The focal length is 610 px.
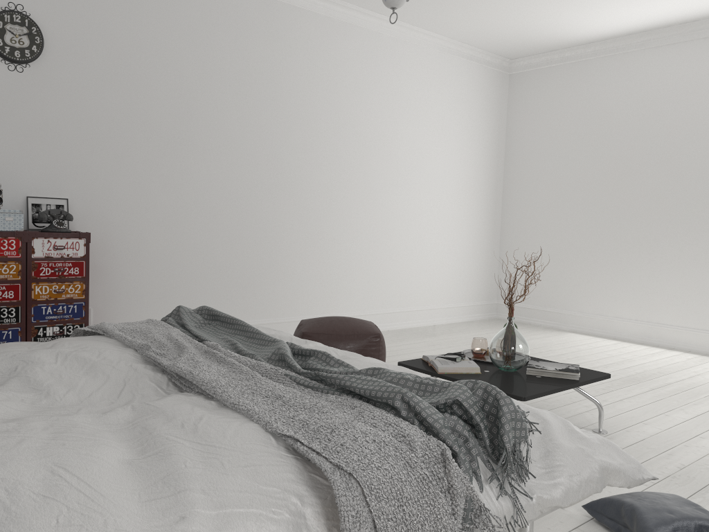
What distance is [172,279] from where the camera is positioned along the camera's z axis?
4707 millimetres

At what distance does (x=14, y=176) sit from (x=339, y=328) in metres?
2.31

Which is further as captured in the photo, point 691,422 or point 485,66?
point 485,66

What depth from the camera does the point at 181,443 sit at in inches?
54.5

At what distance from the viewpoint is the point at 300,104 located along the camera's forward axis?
5350 mm

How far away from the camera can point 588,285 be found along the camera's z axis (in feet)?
21.4

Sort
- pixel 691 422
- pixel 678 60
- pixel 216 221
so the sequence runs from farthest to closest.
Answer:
pixel 678 60 → pixel 216 221 → pixel 691 422

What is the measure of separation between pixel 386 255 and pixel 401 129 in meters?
1.28

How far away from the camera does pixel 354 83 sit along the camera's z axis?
5718 mm

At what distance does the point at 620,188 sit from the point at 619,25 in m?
1.56

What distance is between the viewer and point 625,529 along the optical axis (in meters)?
2.12

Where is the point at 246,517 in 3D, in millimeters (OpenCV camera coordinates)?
(-203, 475, 1160)

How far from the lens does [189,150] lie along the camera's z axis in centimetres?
471

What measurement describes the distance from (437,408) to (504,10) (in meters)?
4.83

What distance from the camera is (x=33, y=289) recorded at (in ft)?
12.5

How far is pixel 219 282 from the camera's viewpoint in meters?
4.97

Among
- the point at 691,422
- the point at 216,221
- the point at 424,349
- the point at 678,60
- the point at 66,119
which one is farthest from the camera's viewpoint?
the point at 678,60

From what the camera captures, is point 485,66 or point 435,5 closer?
point 435,5

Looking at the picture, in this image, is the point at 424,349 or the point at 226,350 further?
the point at 424,349

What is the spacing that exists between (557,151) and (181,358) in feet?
18.7

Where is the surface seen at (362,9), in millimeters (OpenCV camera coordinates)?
(73, -2341, 5604)

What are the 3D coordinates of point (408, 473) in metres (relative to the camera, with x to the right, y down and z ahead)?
(0.12, 0.45, 1.34)

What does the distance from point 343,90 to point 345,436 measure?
4.70 metres
